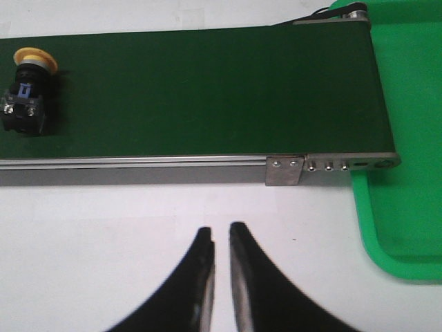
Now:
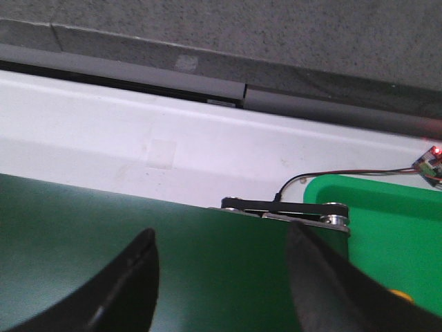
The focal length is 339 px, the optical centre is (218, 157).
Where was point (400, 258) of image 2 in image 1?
[421, 55]
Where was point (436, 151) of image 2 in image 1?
out of view
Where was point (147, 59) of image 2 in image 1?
out of view
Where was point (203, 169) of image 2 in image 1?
[232, 23]
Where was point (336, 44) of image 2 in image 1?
out of view
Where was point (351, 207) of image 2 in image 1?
[371, 25]
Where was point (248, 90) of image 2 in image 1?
out of view
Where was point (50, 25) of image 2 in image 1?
out of view
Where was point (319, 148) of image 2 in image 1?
out of view
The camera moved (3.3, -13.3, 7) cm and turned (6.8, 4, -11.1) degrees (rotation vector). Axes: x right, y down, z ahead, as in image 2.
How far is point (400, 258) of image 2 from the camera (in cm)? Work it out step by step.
In image 1: (421, 55)
Lens distortion: small
Without the rotation = (421, 55) rotated by (-6.8, -4, 11.1) degrees = (397, 136)
Disparity in y = 136 - 258 = -122 px
Pixels from centre = 136 - 157 = -21 px
Depth = (focal length × move down - pixels from centre × move ahead) / disparity = (339 × (-13.3) - (-21) × 7) / (-122) = (-4508.7 - (-147)) / (-122) = -4361.7 / (-122) = 35.8 cm
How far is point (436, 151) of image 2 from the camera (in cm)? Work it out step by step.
In image 1: out of view, so can't triangulate
Depth by eye ≈ 43.4 cm
